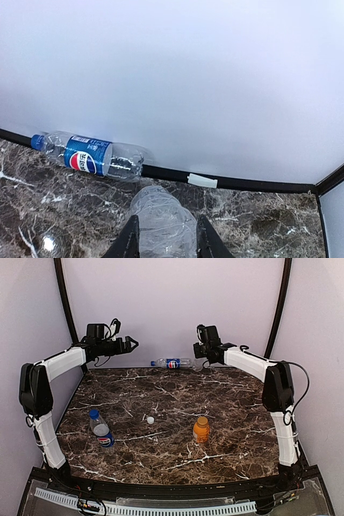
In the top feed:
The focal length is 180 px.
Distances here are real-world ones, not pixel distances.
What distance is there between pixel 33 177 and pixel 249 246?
0.436m

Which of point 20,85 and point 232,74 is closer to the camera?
point 232,74

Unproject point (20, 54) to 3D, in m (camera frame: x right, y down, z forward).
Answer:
(-0.227, -0.116, 0.207)

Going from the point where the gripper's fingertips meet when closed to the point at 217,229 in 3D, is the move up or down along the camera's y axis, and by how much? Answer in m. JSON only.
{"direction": "down", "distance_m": 0.127}

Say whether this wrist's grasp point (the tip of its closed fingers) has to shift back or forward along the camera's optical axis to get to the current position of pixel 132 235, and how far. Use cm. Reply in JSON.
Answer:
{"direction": "back", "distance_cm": 2.1}

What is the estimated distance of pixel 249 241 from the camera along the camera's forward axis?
0.275 metres

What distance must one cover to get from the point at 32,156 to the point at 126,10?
0.346m

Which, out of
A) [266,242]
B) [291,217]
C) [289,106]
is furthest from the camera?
[291,217]

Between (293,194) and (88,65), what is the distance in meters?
0.490

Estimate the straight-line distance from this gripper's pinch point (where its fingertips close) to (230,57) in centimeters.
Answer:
18.3

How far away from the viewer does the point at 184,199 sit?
32.0 centimetres

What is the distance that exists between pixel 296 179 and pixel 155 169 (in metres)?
0.360

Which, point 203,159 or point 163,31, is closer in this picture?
point 163,31

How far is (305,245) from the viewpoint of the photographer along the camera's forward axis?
0.265 meters

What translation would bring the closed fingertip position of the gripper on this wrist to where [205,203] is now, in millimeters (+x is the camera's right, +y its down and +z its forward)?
(71, 87, 227)

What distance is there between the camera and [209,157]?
33.8 cm

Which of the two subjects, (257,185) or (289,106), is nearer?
(289,106)

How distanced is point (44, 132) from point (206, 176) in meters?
0.369

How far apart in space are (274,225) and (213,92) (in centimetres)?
29.7

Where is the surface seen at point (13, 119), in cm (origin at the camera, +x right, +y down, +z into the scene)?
(-35.9, -2.4, 32.7)

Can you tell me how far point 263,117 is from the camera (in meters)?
0.251

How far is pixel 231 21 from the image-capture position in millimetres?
163

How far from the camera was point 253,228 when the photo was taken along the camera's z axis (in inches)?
11.56

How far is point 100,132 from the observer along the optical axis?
319 mm

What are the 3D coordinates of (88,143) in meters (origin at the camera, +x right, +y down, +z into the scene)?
(-0.138, 0.024, 0.308)

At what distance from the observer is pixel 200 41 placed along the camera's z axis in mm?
185

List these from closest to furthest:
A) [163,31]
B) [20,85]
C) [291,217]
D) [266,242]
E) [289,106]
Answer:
[163,31], [289,106], [20,85], [266,242], [291,217]
